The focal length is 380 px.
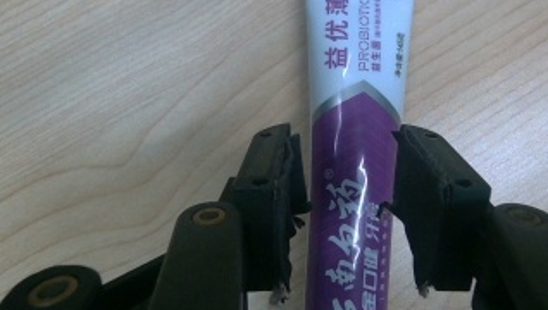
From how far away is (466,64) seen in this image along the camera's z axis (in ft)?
0.46

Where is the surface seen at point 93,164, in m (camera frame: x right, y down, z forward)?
(-0.071, 0.004, 0.156)

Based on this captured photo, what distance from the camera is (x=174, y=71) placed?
5.98 inches

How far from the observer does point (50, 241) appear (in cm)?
15.9

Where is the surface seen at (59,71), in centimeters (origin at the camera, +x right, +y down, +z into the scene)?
(-8.5, -3.3, 15.6)

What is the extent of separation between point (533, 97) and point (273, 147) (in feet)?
0.38

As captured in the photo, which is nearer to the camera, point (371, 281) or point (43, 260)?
point (371, 281)

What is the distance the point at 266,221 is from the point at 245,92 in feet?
0.28

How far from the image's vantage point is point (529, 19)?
139mm

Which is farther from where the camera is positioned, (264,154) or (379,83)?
(379,83)

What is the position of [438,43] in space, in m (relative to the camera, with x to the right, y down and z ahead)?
(0.066, -0.044, 0.142)

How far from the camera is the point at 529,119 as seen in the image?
0.14 metres

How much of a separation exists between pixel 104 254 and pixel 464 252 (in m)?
0.14

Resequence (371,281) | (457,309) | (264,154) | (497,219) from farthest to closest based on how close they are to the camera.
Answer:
(457,309)
(371,281)
(264,154)
(497,219)

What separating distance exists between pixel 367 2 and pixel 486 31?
0.05 meters

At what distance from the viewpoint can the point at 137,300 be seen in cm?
6.9

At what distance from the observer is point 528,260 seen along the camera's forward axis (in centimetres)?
5.5

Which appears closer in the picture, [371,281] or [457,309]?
[371,281]

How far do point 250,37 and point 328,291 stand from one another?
9.9cm

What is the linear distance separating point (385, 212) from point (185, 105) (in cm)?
8.7

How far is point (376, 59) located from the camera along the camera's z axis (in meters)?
0.13

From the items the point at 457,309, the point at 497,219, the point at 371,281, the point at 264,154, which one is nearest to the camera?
the point at 497,219

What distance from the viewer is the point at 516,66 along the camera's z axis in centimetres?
14.0
